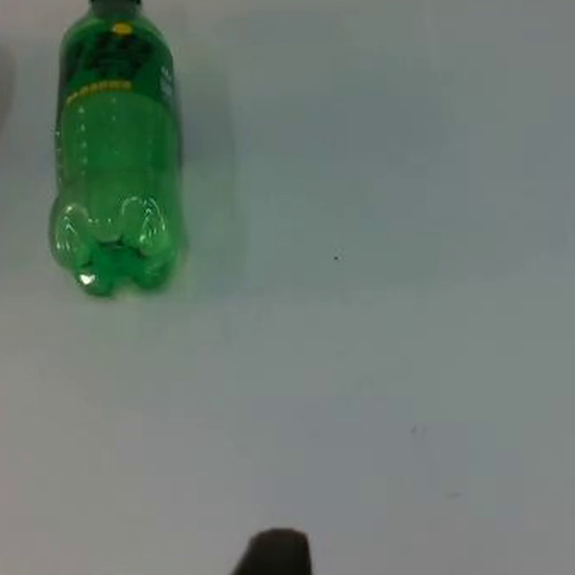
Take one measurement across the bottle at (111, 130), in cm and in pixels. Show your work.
Physical size ≈ 6.1 cm
Edge pixels: (56, 130), (178, 130)
Size in the image = 178 − 56 = 122 px
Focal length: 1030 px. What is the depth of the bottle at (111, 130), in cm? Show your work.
Distance = focal length × physical size / size in the image = 1030 × 6.1 / 122 = 51.5 cm
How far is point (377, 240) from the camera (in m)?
0.535
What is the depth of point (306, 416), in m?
0.465
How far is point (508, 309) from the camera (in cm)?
50.1
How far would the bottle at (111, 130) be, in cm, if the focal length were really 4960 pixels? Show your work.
Distance = focal length × physical size / size in the image = 4960 × 6.1 / 122 = 248.0 cm
